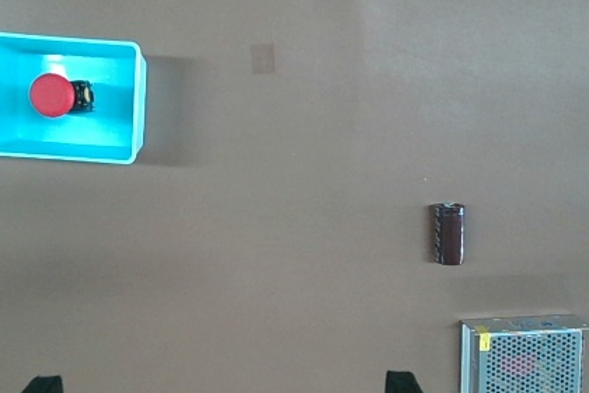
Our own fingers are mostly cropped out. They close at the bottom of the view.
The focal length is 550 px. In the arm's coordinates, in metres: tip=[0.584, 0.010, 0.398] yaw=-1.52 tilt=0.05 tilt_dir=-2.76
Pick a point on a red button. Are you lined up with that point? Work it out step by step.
Red button: pixel (51, 90)
Where the gripper would land: (246, 187)
Offset right in the picture ~ -0.166 m
Offset up in the picture ~ 0.101 m
Picture right, in the arm's axes = (cos(yaw), sin(yaw)) = (cos(-1.52), sin(-1.52)) = (0.051, -0.999)
Picture up, in the arm's axes = (-sin(yaw), cos(yaw)) = (0.999, 0.051)
Move = offset right * picture right + offset up * picture up = -0.166 * (0.051, -0.999) + 0.101 * (0.999, 0.051) = (0.092, 0.171) m
Goal = tip + move = (0.584, 0.010) + (0.092, 0.171) = (0.676, 0.181) m
Distance to move = sqrt(0.092**2 + 0.171**2) = 0.194 m
Lined up (within 0.02 m)? 0.194 >= 0.02, so no
